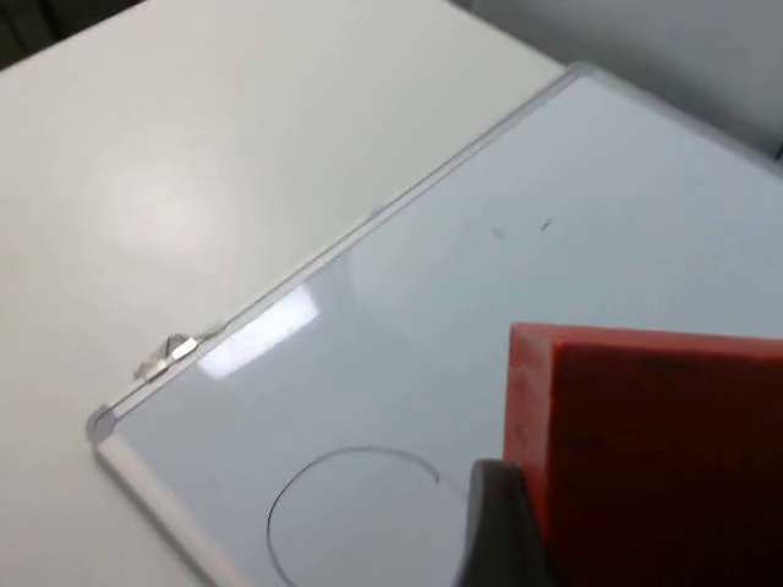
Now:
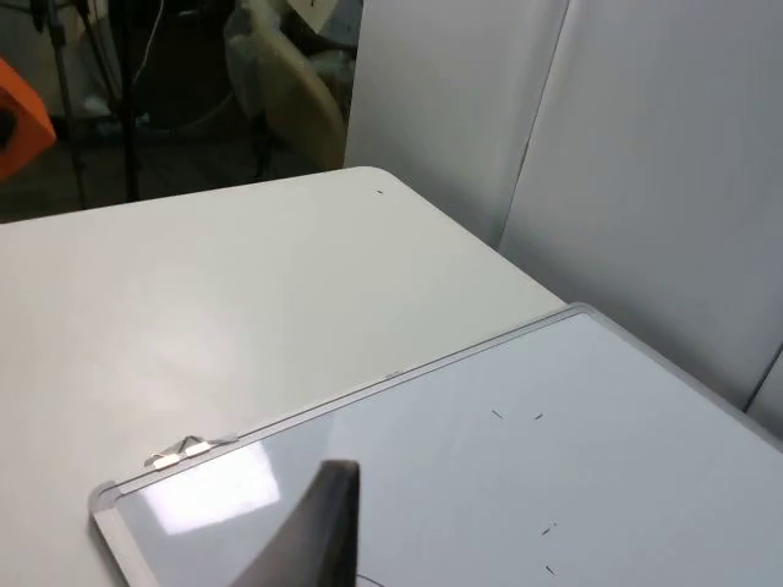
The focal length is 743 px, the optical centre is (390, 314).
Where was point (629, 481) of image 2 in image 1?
[651, 278]
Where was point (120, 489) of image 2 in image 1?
[115, 412]
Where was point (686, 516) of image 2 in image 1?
[716, 305]
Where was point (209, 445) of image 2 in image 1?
[196, 342]
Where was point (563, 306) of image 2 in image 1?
[560, 72]
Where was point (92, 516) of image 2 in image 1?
[96, 450]
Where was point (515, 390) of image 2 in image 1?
[515, 197]
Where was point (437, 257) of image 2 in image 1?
[405, 39]
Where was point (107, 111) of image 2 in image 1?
out of view
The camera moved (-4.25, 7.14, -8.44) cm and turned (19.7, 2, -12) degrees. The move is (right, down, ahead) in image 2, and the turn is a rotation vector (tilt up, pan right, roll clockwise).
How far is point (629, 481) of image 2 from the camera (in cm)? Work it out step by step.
Same point in image 1: (651, 278)
Lens distortion: small
With the camera's turn undone = (651, 278) rotated by (-19.7, -2, 12) degrees = (610, 594)
Parallax in y = 594 − 481 = 113 px
Pixels from centre = 594 − 314 = 280 px
Depth = (focal length × move down − pixels from centre × move ahead) / parallax = (743 × 7.14 − 280 × (-8.44)) / 113 = (5305.02 − (-2363.2)) / 113 = 7668.22 / 113 = 67.9 cm
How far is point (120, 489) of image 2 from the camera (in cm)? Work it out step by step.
Same point in image 1: (115, 412)
Lens distortion: small
With the camera's turn undone = (115, 412) rotated by (-19.7, -2, 12) degrees = (11, 624)
Parallax in y = 624 − 489 = 135 px
Pixels from centre = 624 − 314 = 310 px
Depth = (focal length × move down − pixels from centre × move ahead) / parallax = (743 × 7.14 − 310 × (-8.44)) / 135 = (5305.02 − (-2616.4)) / 135 = 7921.42 / 135 = 58.7 cm
